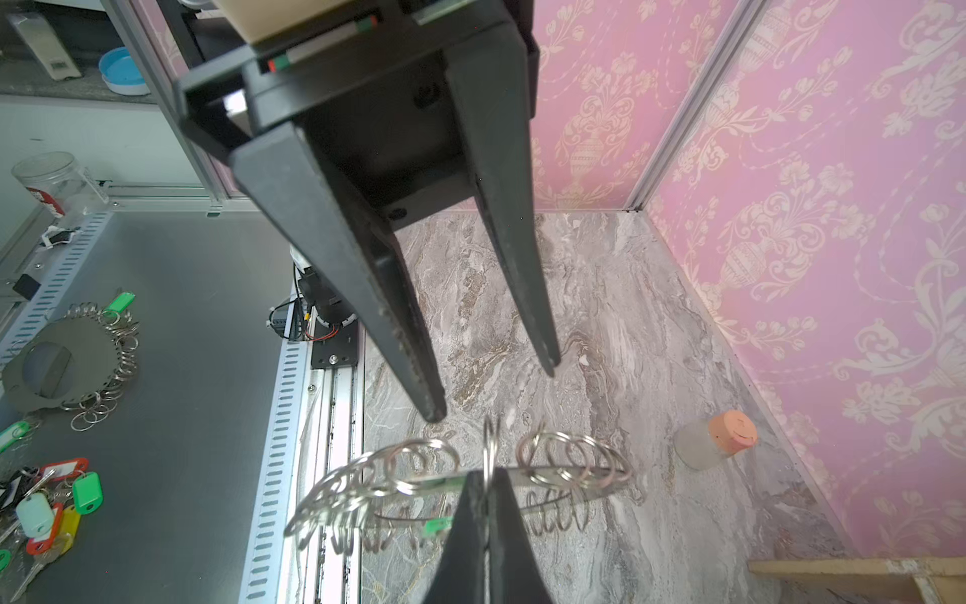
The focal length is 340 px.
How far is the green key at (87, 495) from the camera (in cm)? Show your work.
Actual span: about 4.4 cm
Opposite edges: (84, 475), (91, 512)
Span in the image = sqrt((91 - 84)^2 + (512 - 475)^2) = 38 px
Distance = focal length * actual span / span in the image = 340 * 4.4 / 38 = 39.4 cm
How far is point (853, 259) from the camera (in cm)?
51.9
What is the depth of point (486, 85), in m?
0.084
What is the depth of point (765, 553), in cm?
49.5
